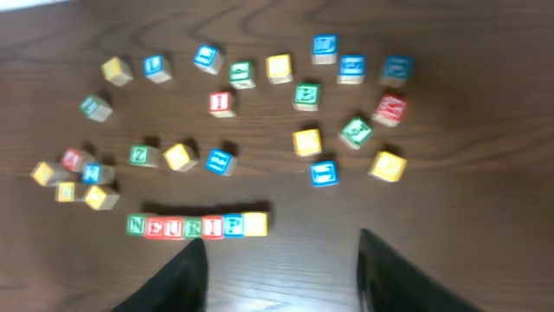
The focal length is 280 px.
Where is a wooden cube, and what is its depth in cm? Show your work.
Pixel: (116, 69)
Edges: (106, 79), (127, 65)
Span in pixels = sqrt((127 - 106)^2 + (79 - 65)^2) = 25 px
Real span: about 4.1 cm
Distance from the camera = focal length * real span / span in pixels = 280 * 4.1 / 25 = 45.9 cm
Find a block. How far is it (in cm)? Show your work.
Pixel: (389, 165)
Edges: (375, 161), (401, 173)
Span in pixels = sqrt((401 - 375)^2 + (173 - 161)^2) = 29 px
Real span: about 3.6 cm
Distance from the camera = focal length * real span / span in pixels = 280 * 3.6 / 29 = 34.8 cm
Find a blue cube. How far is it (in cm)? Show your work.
Pixel: (324, 173)
Edges: (311, 176), (336, 171)
Span in pixels = sqrt((336 - 311)^2 + (176 - 171)^2) = 25 px
Real span: about 3.4 cm
Distance from the camera = focal length * real span / span in pixels = 280 * 3.4 / 25 = 38.1 cm
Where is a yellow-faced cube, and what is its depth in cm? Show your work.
Pixel: (306, 139)
Edges: (305, 130), (309, 155)
Span in pixels = sqrt((309 - 305)^2 + (155 - 130)^2) = 25 px
Real span: about 3.5 cm
Distance from the camera = focal length * real span / span in pixels = 280 * 3.5 / 25 = 39.2 cm
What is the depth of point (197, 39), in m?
0.475
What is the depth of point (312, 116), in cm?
41.6
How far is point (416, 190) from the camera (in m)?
0.374
